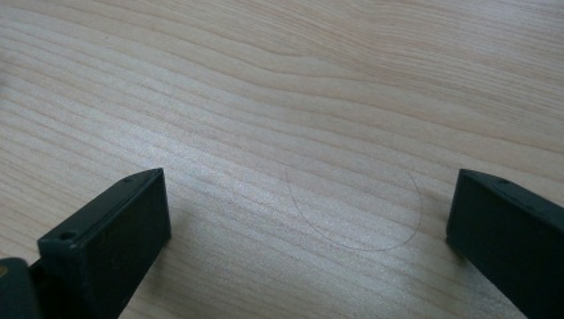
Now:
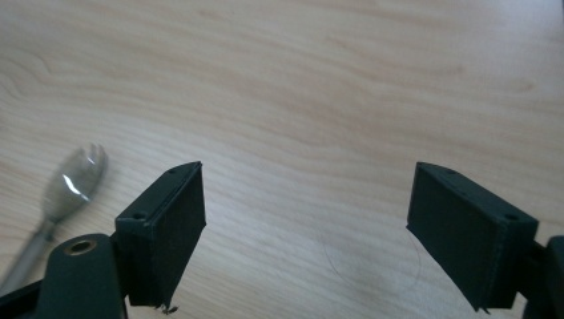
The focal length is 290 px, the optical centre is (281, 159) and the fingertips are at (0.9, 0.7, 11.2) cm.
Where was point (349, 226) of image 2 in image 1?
[324, 160]
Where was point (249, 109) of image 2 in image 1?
[198, 8]
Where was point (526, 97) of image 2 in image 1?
out of view
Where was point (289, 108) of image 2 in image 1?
[252, 8]
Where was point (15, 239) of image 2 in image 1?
out of view
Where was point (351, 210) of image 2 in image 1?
[329, 139]
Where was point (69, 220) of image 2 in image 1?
out of view
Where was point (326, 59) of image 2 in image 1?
out of view
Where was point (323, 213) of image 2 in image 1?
[291, 142]
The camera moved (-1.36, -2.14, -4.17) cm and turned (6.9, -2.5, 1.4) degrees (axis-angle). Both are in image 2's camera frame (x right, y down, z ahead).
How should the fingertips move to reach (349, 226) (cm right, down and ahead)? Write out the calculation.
Same point in image 1: (324, 160)
Lens distortion: small
Corrected for the turn = (324, 160) rotated by (-6.9, 2.5, -1.4) degrees = (338, 194)
Parallax in y = 194 − 226 = -32 px
Pixels from centre = 194 − 159 = 35 px
Depth = (focal length × move down − pixels from centre × move ahead) ÷ parallax = (290 × (-2.14) − 35 × (-4.17)) ÷ (-32) = (-620.6 − (-145.95)) ÷ (-32) = -474.65 ÷ (-32) = 14.8 cm
Right of the camera = (x − centre x) × depth ÷ focal length = (349 − 281) × 14.8 ÷ 290 = 3.5 cm
Down from the camera = (y − centre y) × depth ÷ focal length = (226 − 159) × 14.8 ÷ 290 = 3.4 cm
From the fingertips = (right, down, depth) − fingertips = (3.5, 3.4, 14.8) − (0.9, 0.7, 11.2) = (2.6, 2.7, 3.6) cm
Would closing now pinch that exact spot? no
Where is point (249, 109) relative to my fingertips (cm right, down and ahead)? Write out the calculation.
Same point in image 1: (198, 8)
Lens distortion: small
Corrected for the turn = (198, 8) rotated by (-6.9, 2.5, -1.4) degrees = (212, 53)
Parallax in y = 53 − 109 = -56 px
Pixels from centre = 53 − 159 = -106 px
Depth = (focal length × move down − pixels from centre × move ahead) ÷ parallax = (290 × (-2.14) − (-106) × (-4.17)) ÷ (-56) = (-620.6 − 442.02) ÷ (-56) = -1062.62 ÷ (-56) = 19.0 cm
Right of the camera = (x − centre x) × depth ÷ focal length = (249 − 281) × 19.0 ÷ 290 = -2.1 cm
Down from the camera = (y − centre y) × depth ÷ focal length = (109 − 159) × 19.0 ÷ 290 = -3.3 cm
From the fingertips = (right, down, depth) − fingertips = (-2.1, -3.3, 19.0) − (0.9, 0.7, 11.2) = (-3.0, -4.0, 7.8) cm
Would closing now pinch that exact spot? no
